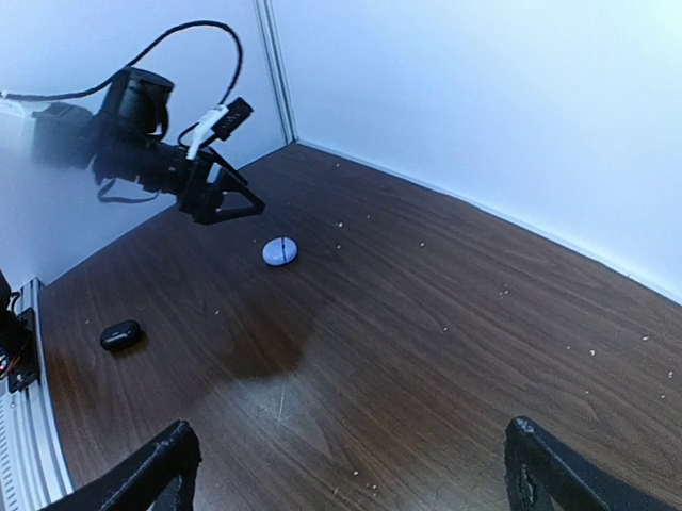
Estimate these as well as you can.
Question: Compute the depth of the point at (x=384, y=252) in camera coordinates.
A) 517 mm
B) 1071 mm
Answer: A) 517 mm

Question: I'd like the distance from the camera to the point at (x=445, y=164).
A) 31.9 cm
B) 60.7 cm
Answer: B) 60.7 cm

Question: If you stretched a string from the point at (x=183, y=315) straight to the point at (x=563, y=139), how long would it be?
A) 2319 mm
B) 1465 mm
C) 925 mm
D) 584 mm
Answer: D) 584 mm

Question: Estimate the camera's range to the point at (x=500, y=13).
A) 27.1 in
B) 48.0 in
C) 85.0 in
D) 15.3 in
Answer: D) 15.3 in

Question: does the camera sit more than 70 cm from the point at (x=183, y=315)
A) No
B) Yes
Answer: A) No

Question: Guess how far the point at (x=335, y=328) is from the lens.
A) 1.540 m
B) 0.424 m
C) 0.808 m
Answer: B) 0.424 m

